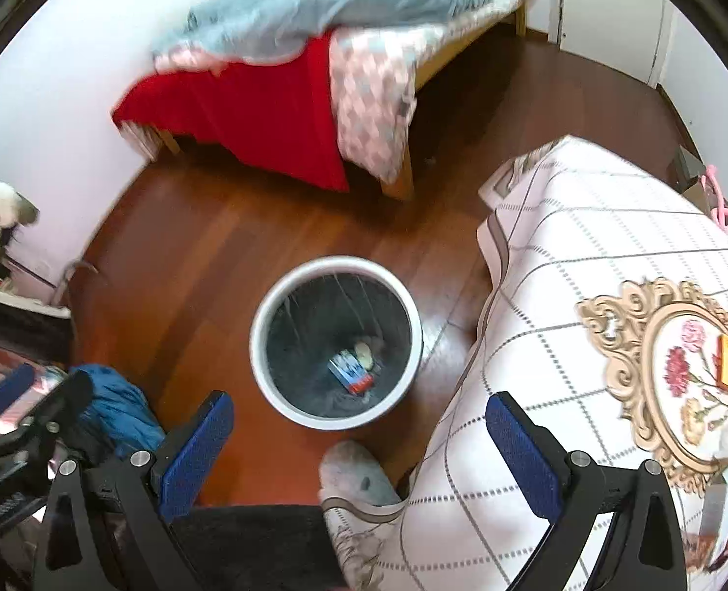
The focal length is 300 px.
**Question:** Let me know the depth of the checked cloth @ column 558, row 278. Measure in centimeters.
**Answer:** approximately 21.6 centimeters

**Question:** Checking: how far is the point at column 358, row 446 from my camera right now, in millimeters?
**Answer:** approximately 560 millimeters

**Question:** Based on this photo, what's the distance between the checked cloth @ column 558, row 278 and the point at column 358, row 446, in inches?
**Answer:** approximately 19.7 inches

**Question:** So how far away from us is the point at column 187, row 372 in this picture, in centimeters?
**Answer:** approximately 74.8 centimeters

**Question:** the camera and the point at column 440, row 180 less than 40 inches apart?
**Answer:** yes

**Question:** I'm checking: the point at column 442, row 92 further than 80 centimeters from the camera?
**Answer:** yes

